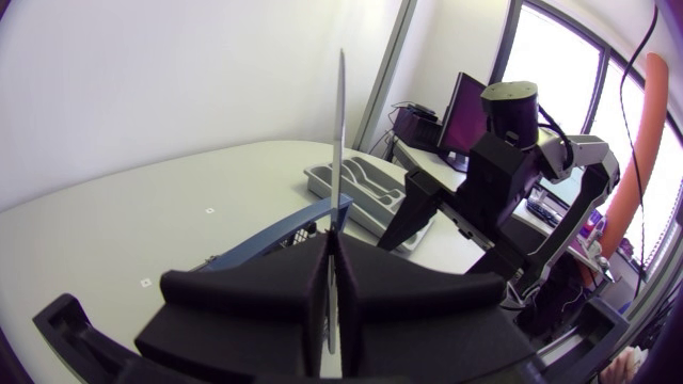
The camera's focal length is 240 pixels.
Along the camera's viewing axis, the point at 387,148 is 5.3 feet out.
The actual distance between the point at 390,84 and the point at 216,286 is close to 3.4 feet.
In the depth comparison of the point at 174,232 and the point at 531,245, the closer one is the point at 174,232.
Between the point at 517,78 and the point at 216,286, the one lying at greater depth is the point at 517,78.
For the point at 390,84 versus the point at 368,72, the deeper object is the point at 368,72.
